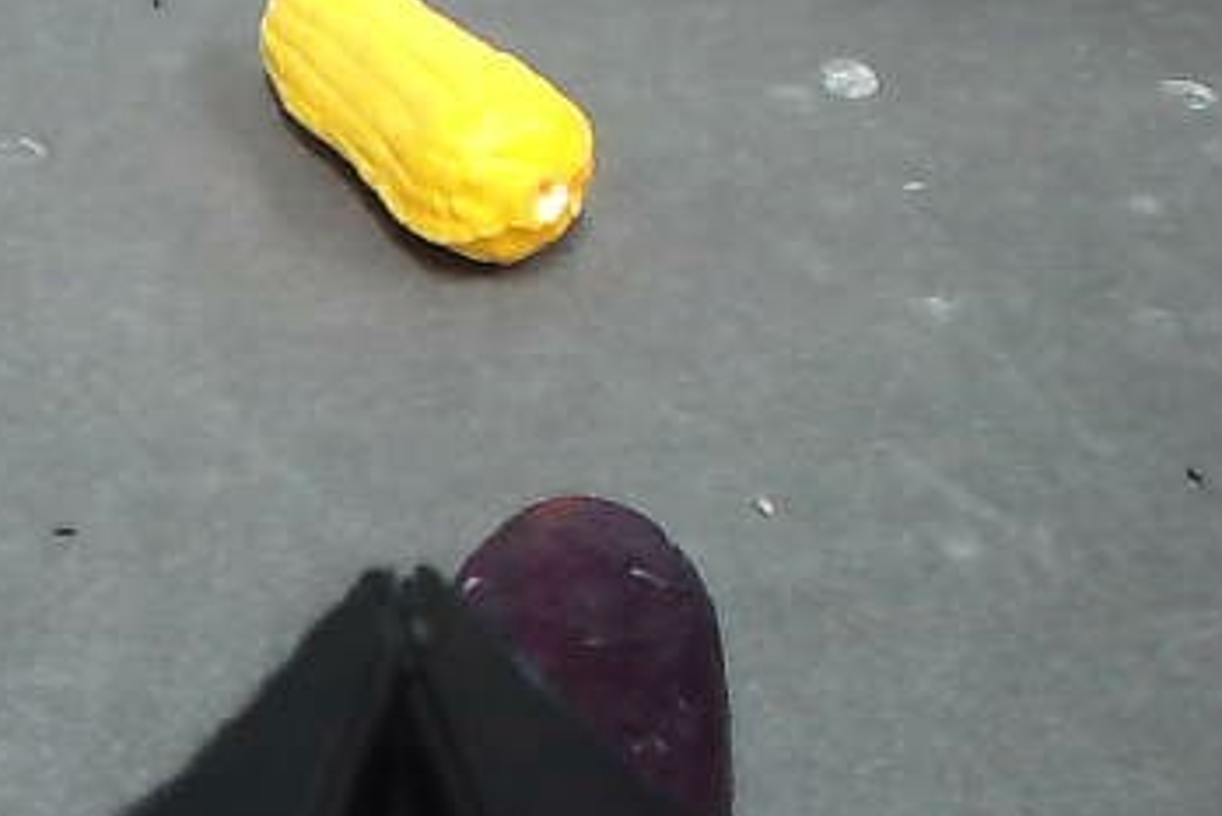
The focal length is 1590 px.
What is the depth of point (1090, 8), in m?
0.489
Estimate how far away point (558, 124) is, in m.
0.361
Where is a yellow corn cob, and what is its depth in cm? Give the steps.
Pixel: (425, 110)
Opposite edges: (366, 184), (477, 36)
Size in pixels = √((477 − 366)² + (184 − 36)²) = 185 px
Physical size ≈ 4.6 cm
Distance = focal length × physical size / size in pixels = 1590 × 4.6 / 185 = 39.5 cm
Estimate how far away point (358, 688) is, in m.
0.106
